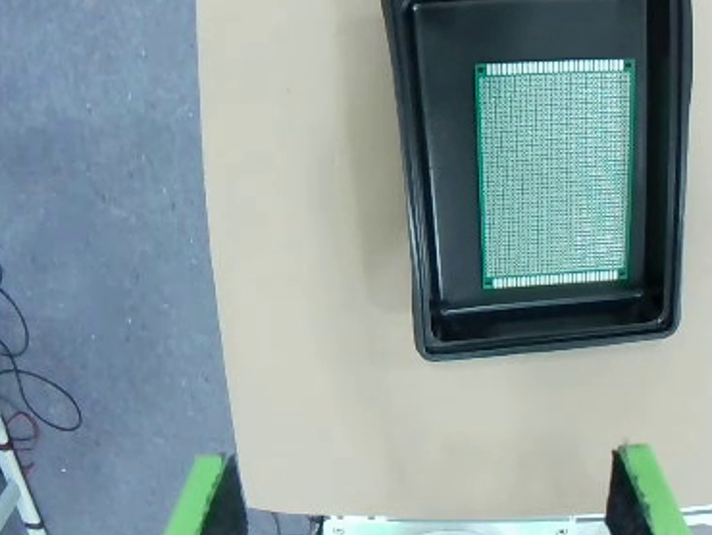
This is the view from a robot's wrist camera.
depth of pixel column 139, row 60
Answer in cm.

122.4 centimetres

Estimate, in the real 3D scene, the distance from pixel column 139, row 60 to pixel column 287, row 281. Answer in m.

1.003 metres

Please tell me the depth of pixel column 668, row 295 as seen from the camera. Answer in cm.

33.1 centimetres

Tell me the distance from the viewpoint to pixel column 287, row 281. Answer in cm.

38.0 centimetres

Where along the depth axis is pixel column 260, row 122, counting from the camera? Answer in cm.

34.5 centimetres

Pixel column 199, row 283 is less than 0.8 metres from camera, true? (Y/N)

N

